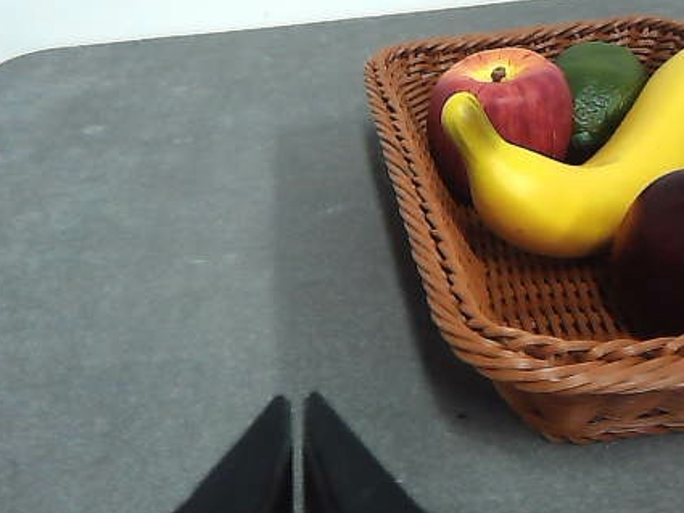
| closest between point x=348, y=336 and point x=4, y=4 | point x=348, y=336 |
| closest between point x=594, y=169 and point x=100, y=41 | point x=594, y=169 |
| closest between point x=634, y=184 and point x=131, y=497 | point x=131, y=497 |
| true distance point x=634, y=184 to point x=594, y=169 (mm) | 17 |
